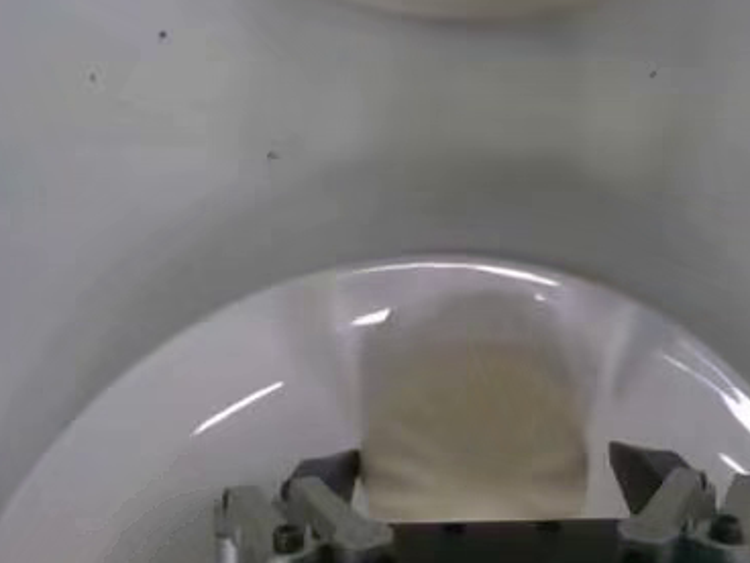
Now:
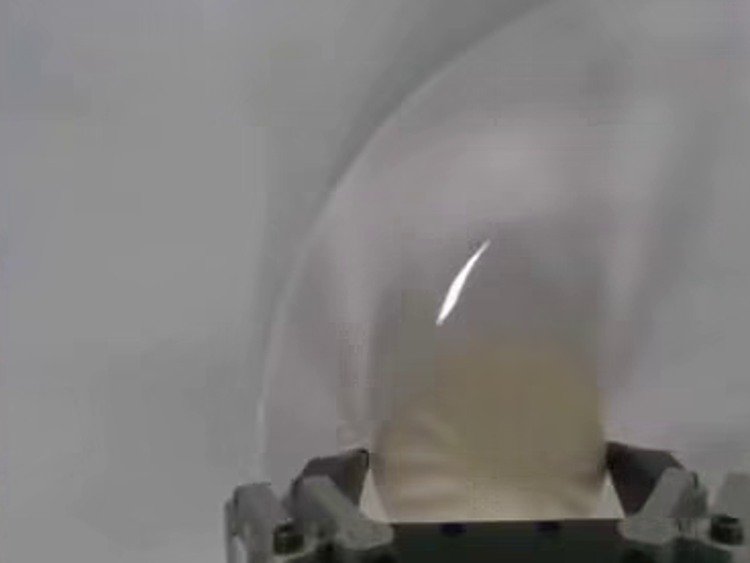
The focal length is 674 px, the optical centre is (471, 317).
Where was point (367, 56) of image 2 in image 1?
[112, 304]
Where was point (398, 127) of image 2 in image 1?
[120, 394]
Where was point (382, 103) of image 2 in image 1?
[124, 350]
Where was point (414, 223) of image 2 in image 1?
[139, 484]
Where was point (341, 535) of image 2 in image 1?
on the gripper
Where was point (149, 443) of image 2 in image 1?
out of view
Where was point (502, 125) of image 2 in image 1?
[232, 389]
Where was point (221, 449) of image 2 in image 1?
out of view
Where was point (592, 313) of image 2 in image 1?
out of view
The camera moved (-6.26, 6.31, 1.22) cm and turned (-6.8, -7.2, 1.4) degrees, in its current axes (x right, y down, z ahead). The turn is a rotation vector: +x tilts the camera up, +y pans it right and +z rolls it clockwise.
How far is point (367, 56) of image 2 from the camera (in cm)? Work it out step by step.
In image 1: (112, 304)
Lens distortion: small
Without the rotation = (112, 304) rotated by (6.8, 7.2, -1.4) degrees = (211, 234)
Parallax in y = 234 - 56 = 178 px
Pixels from centre = 234 - 317 = -83 px
Depth = (focal length * move down - pixels from centre * move ahead) / parallax = (674 * 6.31 - (-83) * 1.22) / 178 = (4252.94 - (-101.26)) / 178 = 4354.2 / 178 = 24.5 cm
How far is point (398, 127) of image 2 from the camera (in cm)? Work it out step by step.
In image 1: (120, 394)
Lens distortion: small
Without the rotation = (120, 394) rotated by (6.8, 7.2, -1.4) degrees = (224, 319)
Parallax in y = 319 - 127 = 192 px
Pixels from centre = 319 - 317 = 2 px
Depth = (focal length * move down - pixels from centre * move ahead) / parallax = (674 * 6.31 - 2 * 1.22) / 192 = (4252.94 - 2.44) / 192 = 4250.5 / 192 = 22.1 cm
